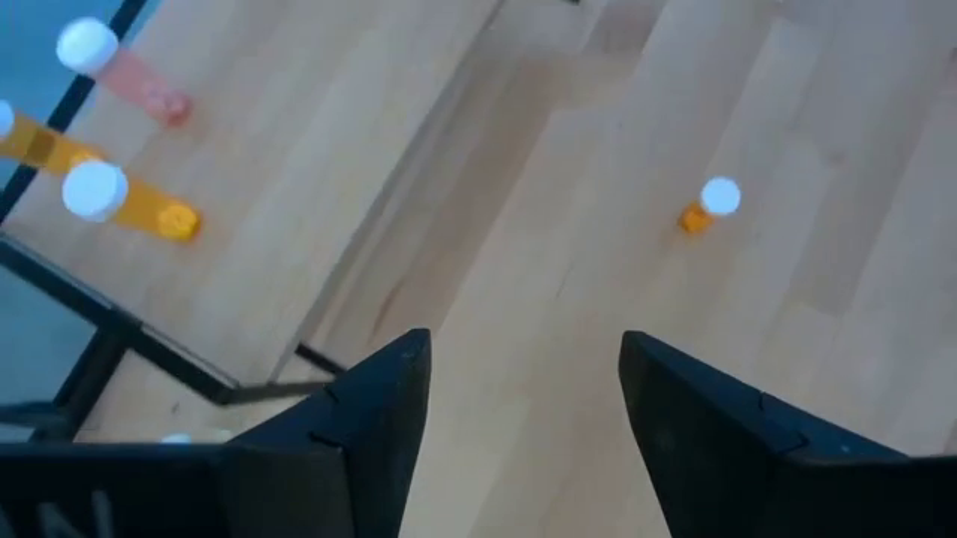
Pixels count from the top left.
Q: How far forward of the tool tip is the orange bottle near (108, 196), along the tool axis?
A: Close to 0.121 meters.
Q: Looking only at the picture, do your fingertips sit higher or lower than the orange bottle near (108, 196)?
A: The fingertips are lower in the picture.
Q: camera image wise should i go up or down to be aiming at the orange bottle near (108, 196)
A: Up from the camera's view.
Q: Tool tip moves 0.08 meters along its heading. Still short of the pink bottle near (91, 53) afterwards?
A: Yep
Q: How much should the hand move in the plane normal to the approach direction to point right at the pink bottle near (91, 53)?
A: Correction is 0.200 meters to the left and 0.077 meters up.
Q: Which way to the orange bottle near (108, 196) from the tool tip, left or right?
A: Left.
